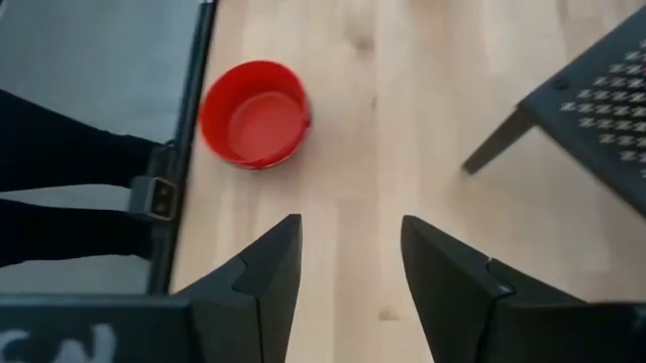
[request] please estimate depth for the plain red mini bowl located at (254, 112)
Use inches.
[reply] Estimated at 15.8 in.
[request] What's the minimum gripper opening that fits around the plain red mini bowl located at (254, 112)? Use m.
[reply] Looks like 0.120 m.
